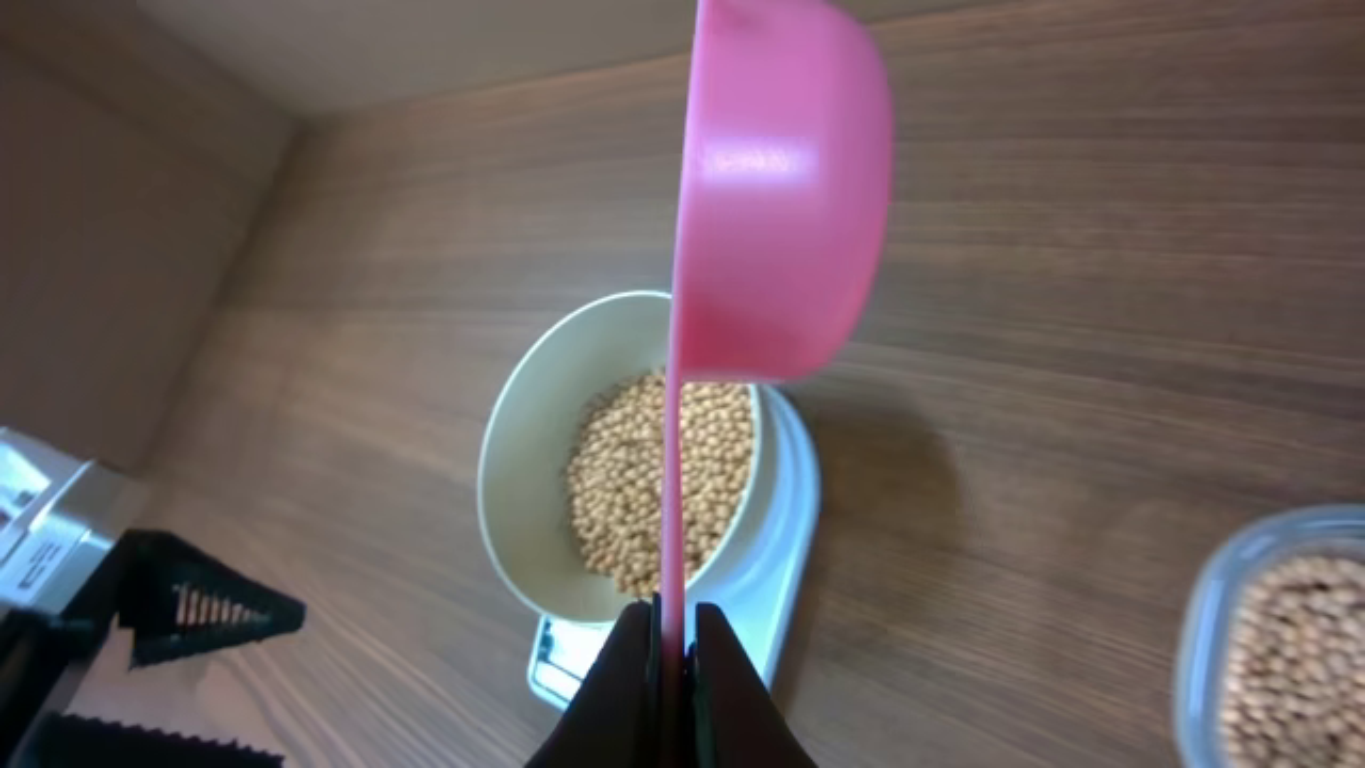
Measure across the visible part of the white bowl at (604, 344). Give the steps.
True size: about 16.0 cm
Opposite edges: (544, 613), (587, 305)
Apparent size = sqrt((587 - 544)^2 + (613 - 305)^2) = 311 px
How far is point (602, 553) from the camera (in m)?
0.378
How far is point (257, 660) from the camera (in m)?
0.599
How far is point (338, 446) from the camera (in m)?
0.638
